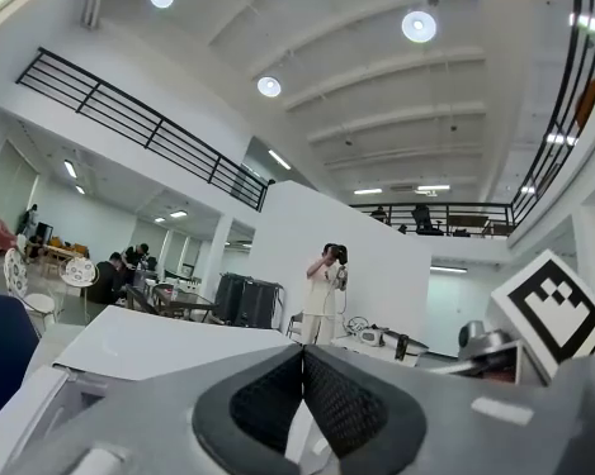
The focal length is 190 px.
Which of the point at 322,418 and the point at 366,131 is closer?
the point at 322,418

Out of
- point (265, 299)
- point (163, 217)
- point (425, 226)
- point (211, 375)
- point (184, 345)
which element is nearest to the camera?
point (211, 375)

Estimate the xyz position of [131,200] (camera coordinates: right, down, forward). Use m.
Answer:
(-4.204, -1.004, 4.020)

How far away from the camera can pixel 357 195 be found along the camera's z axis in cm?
683.1

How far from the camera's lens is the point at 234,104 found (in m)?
4.114

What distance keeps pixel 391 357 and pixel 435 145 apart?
219.68 inches

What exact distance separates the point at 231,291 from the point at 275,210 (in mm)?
1969

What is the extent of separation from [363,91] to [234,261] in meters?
5.550

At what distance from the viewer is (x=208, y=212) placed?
4079 mm

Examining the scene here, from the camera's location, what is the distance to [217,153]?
3.942 metres

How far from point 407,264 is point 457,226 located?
93.17 inches

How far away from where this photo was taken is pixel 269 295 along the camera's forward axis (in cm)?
308.9

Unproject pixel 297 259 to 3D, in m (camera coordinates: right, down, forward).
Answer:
(-0.002, 0.381, 3.365)

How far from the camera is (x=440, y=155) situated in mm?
4439

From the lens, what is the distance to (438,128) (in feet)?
12.624

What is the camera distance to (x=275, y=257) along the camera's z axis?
3678 millimetres

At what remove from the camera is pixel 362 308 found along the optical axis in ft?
8.073

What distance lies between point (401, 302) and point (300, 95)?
5.192 metres

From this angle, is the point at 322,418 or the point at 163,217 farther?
the point at 163,217

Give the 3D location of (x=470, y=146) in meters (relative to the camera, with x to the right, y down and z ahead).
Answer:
(4.500, -2.538, 3.770)

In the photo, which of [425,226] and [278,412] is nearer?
[278,412]

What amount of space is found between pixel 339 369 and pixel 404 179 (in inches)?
274.73

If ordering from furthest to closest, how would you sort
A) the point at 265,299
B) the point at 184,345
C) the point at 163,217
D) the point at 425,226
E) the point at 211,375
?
the point at 163,217, the point at 425,226, the point at 265,299, the point at 184,345, the point at 211,375
